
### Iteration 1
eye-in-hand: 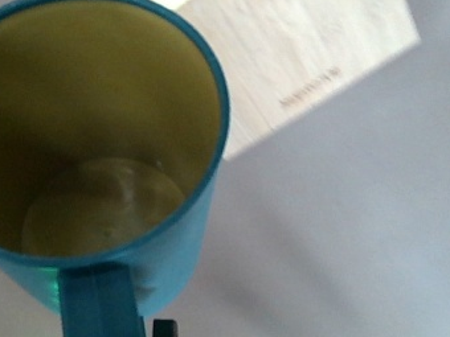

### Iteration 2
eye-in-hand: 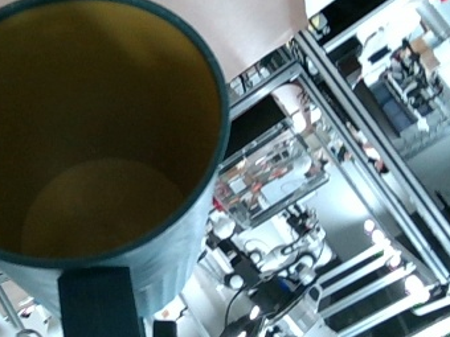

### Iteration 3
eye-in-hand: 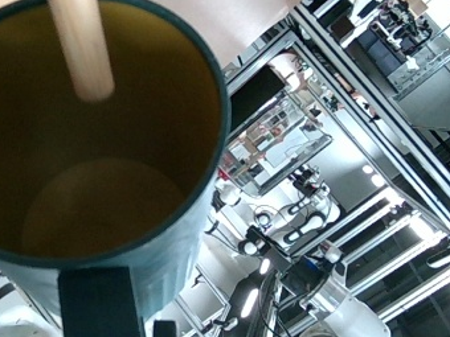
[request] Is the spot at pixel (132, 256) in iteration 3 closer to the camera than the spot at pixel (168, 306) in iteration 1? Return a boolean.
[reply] True
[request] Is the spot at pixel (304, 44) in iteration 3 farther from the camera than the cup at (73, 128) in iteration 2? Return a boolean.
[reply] True
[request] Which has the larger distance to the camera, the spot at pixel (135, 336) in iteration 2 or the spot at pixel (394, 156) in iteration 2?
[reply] The spot at pixel (394, 156) in iteration 2.
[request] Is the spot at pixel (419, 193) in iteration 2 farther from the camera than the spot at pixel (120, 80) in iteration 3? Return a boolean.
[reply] True
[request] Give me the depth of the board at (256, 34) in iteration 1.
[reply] 20.1 inches.
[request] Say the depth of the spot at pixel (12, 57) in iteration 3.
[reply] 6.0 inches.
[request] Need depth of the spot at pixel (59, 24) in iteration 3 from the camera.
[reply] 4.9 inches.
